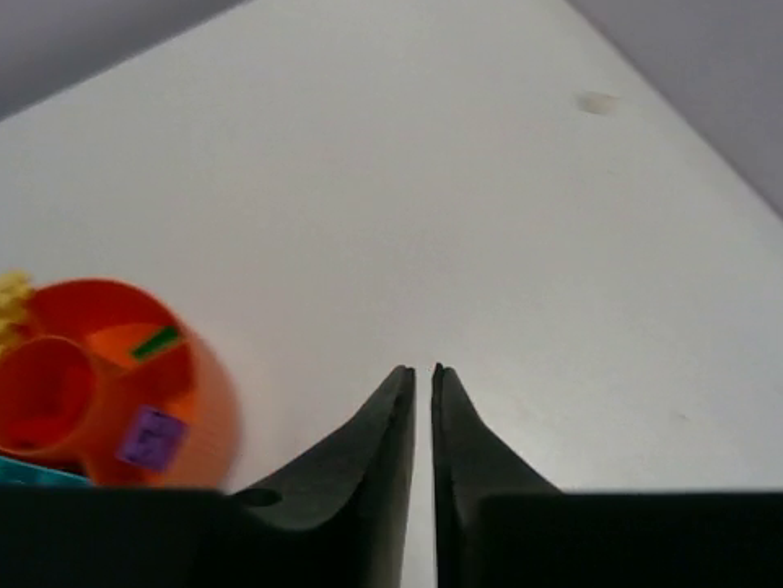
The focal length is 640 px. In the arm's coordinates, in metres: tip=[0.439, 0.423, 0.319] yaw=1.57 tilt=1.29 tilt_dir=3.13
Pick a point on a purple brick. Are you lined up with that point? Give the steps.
Purple brick: pixel (152, 438)
Going straight down, the gripper lands at: (429, 510)
Gap right in the picture ≈ -0.156 m
Gap up in the picture ≈ 0.029 m
Picture right, in the arm's axes = (cos(yaw), sin(yaw)) = (cos(1.57), sin(1.57)) = (0.001, 1.000)
Picture up, in the arm's axes = (-sin(yaw), cos(yaw)) = (-1.000, 0.001)
Move = gap right × picture right + gap up × picture up = -0.156 × (0.001, 1.000) + 0.029 × (-1.000, 0.001) = (-0.029, -0.156) m
New position = tip + move = (0.439, 0.423) + (-0.029, -0.156) = (0.410, 0.267) m
Length of the move = √((-0.029)² + (-0.156)²) = 0.159 m
Lined up (within 0.02 m)? 0.159 ≥ 0.02, so no
